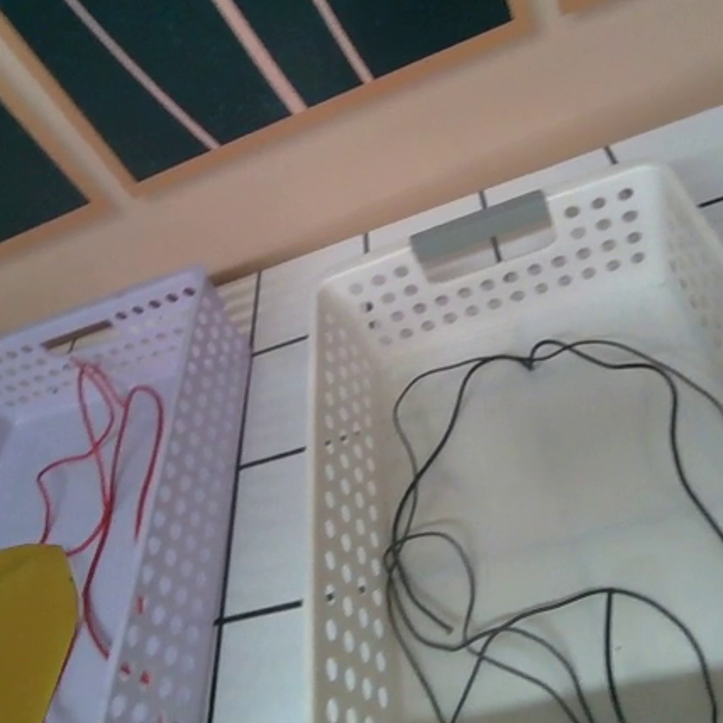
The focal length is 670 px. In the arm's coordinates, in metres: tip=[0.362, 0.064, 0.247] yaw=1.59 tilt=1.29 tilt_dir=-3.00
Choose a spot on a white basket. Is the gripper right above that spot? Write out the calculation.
White basket: pixel (552, 483)
Where the gripper would land: below the image
Error right in the image ≈ -0.004 m
Error up in the image ≈ 0.151 m
Image right, in the arm's axes = (cos(yaw), sin(yaw)) = (cos(1.59), sin(1.59)) = (-0.019, 1.000)
Image up, in the arm's axes = (-sin(yaw), cos(yaw)) = (-1.000, -0.019)
Move = error right × image right + error up × image up = -0.004 × (-0.019, 1.000) + 0.151 × (-1.000, -0.019) = (-0.151, -0.007) m
New position = tip + move = (0.362, 0.064) + (-0.151, -0.007) = (0.211, 0.057) m
Distance to move = √((-0.151)² + (-0.007)²) = 0.151 m
Lined up (within 0.02 m)? 0.151 ≥ 0.02, so no
